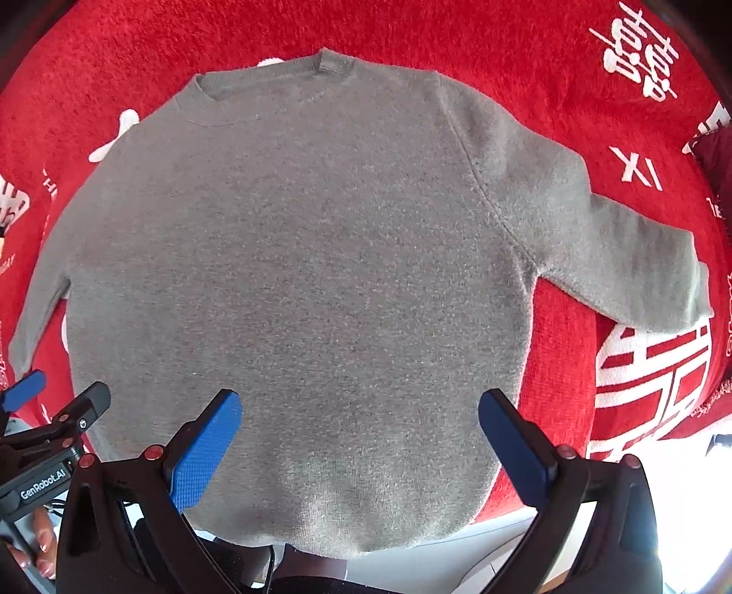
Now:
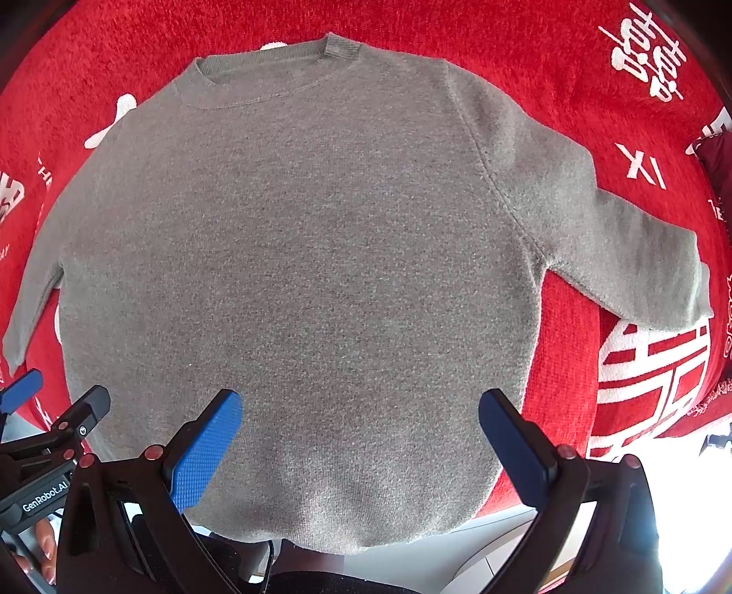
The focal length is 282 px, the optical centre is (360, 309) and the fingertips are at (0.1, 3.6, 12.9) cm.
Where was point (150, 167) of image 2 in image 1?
[154, 182]
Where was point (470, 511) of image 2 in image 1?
[468, 516]
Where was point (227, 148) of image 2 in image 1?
[227, 165]
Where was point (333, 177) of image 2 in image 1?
[328, 192]
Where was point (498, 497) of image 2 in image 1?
[496, 502]
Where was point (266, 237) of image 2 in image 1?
[265, 252]
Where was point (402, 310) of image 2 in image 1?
[395, 320]
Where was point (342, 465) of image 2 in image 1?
[340, 470]
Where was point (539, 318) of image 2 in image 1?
[530, 325]
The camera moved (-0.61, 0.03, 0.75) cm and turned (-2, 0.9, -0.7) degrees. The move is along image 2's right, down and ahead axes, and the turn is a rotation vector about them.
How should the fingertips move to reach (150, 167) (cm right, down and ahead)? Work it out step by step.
In image 1: (154, 182)
Lens distortion: too large to triangulate
Estimated depth ≈ 17.3 cm
Right of the camera ≈ -18.5 cm
Down from the camera ≈ -12.5 cm
From the fingertips = (right, down, depth) - fingertips = (-18.5, -12.5, 17.3) - (0.1, 3.6, 12.9) = (-18.6, -16.1, 4.4) cm
Between the fingers? no
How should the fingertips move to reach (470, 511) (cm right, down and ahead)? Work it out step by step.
In image 1: (468, 516)
Lens distortion: too large to triangulate
Estimated depth ≈ 17.1 cm
Right of the camera ≈ 8.9 cm
Down from the camera ≈ 16.4 cm
From the fingertips = (right, down, depth) - fingertips = (8.9, 16.4, 17.1) - (0.1, 3.6, 12.9) = (8.8, 12.8, 4.2) cm
Between the fingers? no
